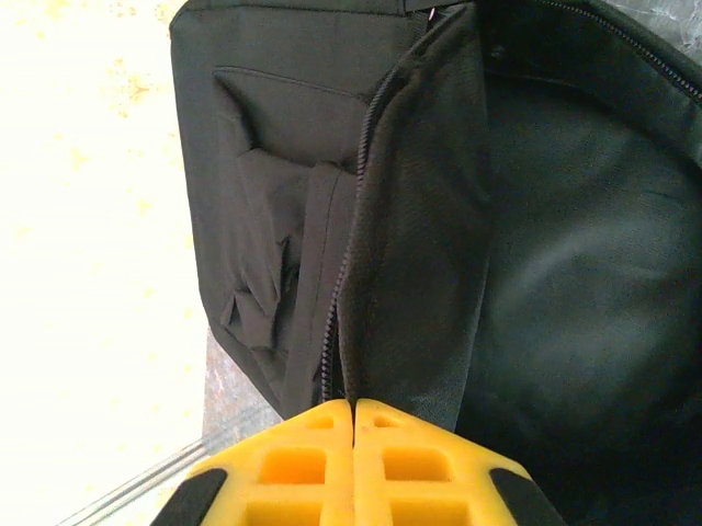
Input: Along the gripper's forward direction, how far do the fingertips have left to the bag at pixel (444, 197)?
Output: approximately 7.8 centimetres
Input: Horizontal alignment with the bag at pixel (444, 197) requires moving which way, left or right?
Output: right
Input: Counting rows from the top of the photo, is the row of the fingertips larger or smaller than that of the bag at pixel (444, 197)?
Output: larger
